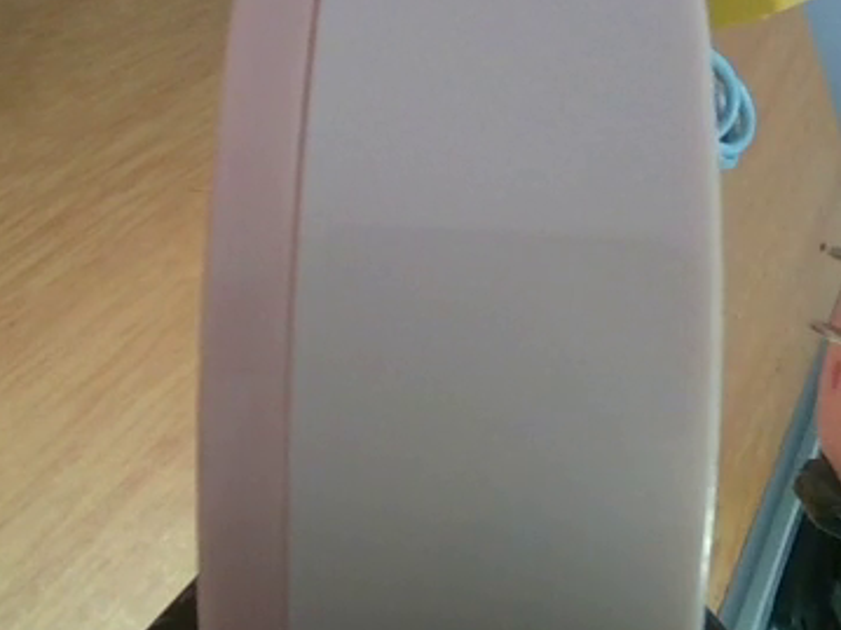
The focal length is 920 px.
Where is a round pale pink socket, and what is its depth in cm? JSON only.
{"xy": [486, 310], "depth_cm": 5.8}
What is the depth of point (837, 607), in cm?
50.0
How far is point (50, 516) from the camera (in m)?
0.202
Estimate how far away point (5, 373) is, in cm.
19.9
